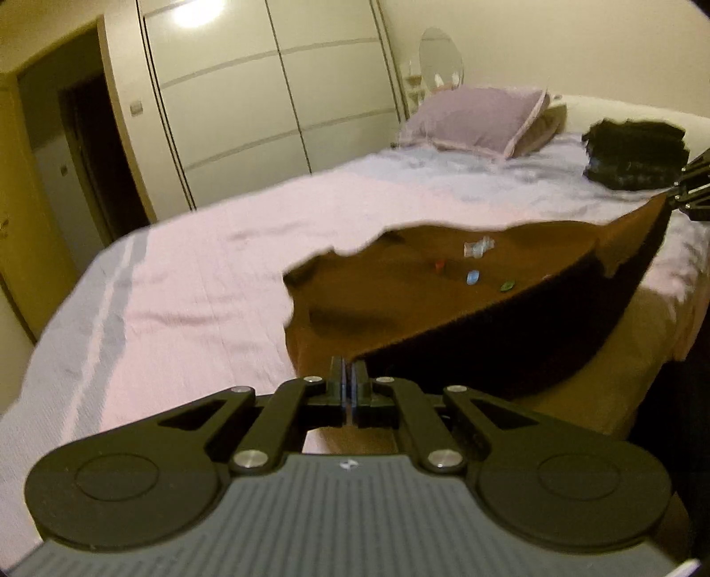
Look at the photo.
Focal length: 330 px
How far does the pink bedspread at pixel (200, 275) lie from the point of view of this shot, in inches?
Estimated at 26.7 inches.
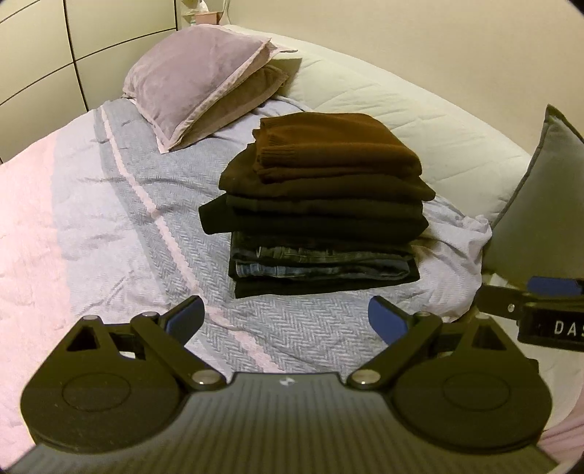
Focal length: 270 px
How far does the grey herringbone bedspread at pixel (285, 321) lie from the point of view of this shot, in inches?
Estimated at 16.4 inches.
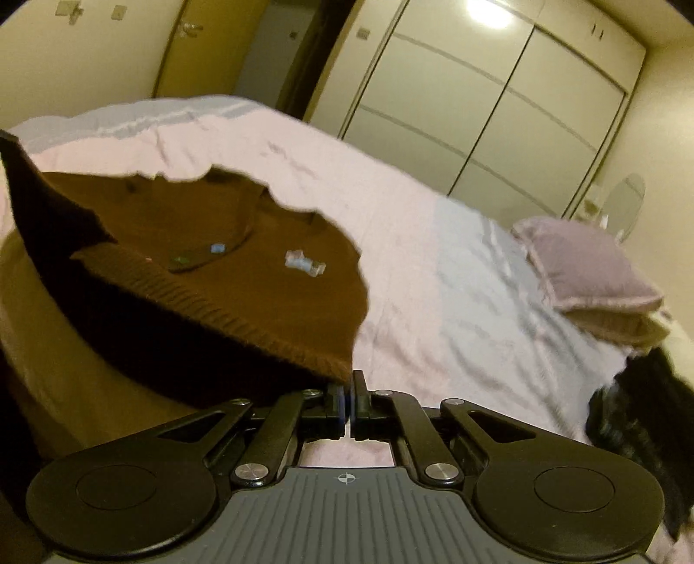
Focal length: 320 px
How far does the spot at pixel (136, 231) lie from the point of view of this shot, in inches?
Estimated at 12.0 inches.
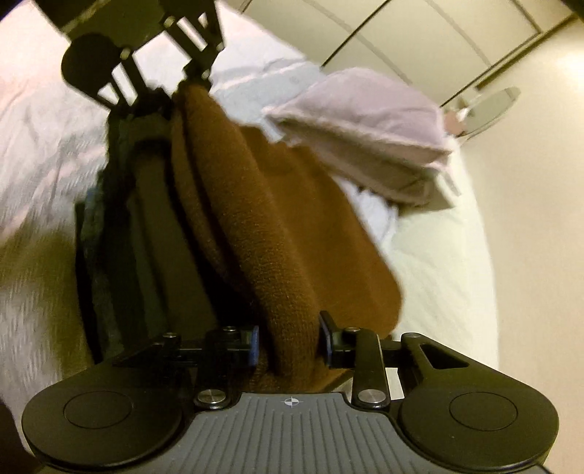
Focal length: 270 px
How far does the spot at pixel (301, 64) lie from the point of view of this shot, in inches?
Estimated at 39.4 inches.
